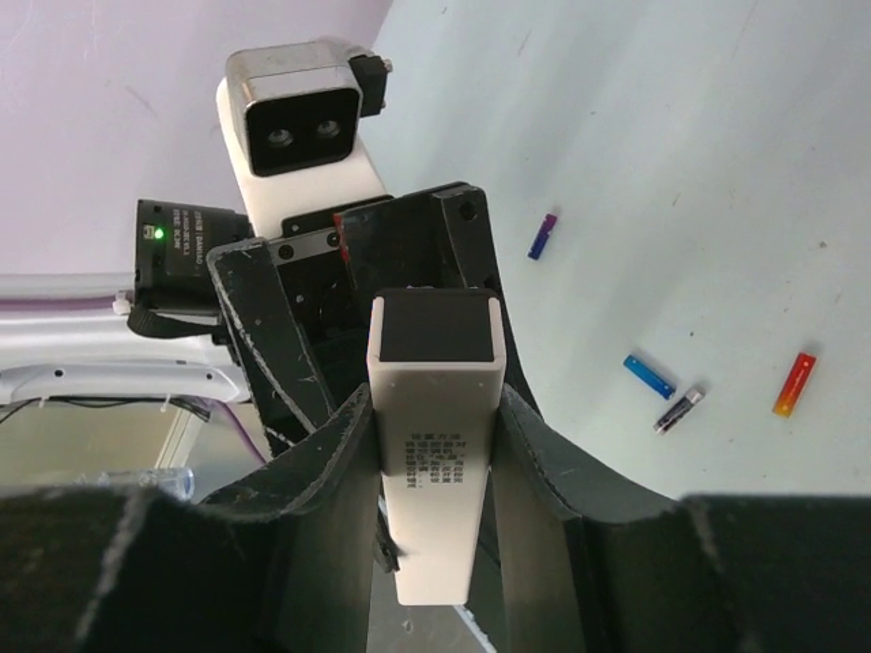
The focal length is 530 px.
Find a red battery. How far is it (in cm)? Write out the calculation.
Pixel: (806, 361)
Opposite edges: (780, 416), (808, 355)
Span in the image = sqrt((808 - 780)^2 + (416 - 355)^2) = 67 px
Real span: about 4.3 cm
Distance from the camera = focal length * real span / span in the image = 530 * 4.3 / 67 = 34.0 cm
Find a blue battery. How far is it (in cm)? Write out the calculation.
Pixel: (655, 381)
Opposite edges: (627, 359), (673, 395)
Span in the image = sqrt((673 - 627)^2 + (395 - 359)^2) = 58 px
Real span: about 4.3 cm
Distance from the camera = focal length * real span / span in the image = 530 * 4.3 / 58 = 39.3 cm
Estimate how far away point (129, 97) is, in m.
0.605
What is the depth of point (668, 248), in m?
0.412
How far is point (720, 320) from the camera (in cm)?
38.1
